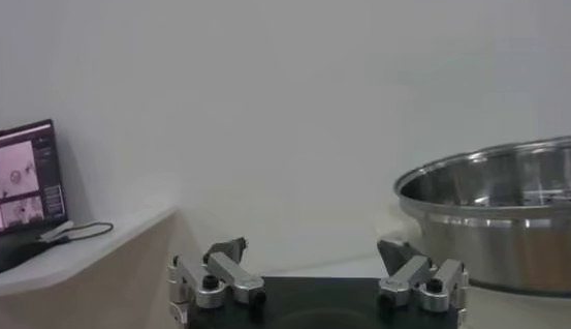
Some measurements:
In this image, the depth of the spot at pixel (254, 267) is roughly 79.9 centimeters.
The estimated depth of the spot at pixel (485, 304) from the camera is 29.0 centimeters.
The spot at pixel (416, 141) is at a depth of 70.0 centimeters.
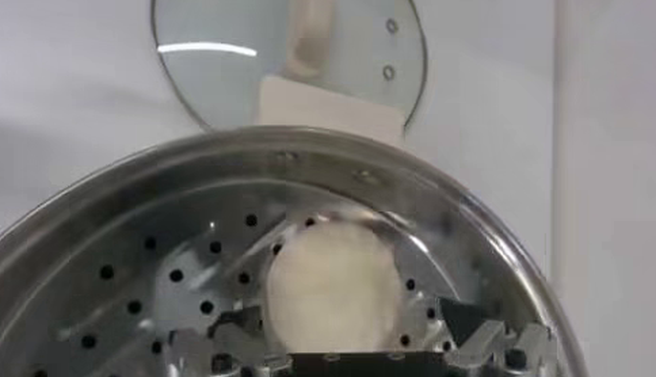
In this image, the depth of the spot at pixel (88, 259) is roughly 21.0 centimeters.
The estimated depth of the spot at pixel (443, 67) from the camera is 51.6 centimeters.
The spot at pixel (443, 31) is at a depth of 52.8 centimeters.
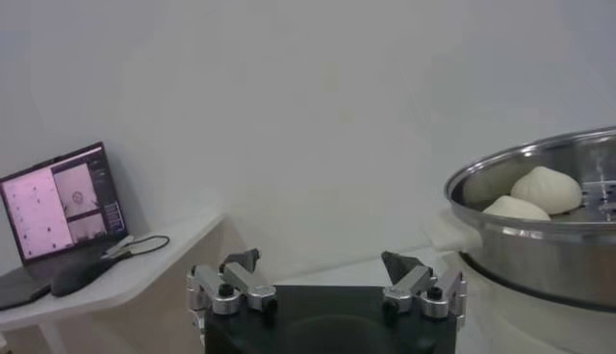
In this image, the depth of the spot at pixel (232, 197) is roughly 77.2 centimeters.
The estimated depth of the spot at pixel (526, 81) from the camera is 60.1 centimeters.
The spot at pixel (187, 100) is at a depth of 73.8 centimeters.
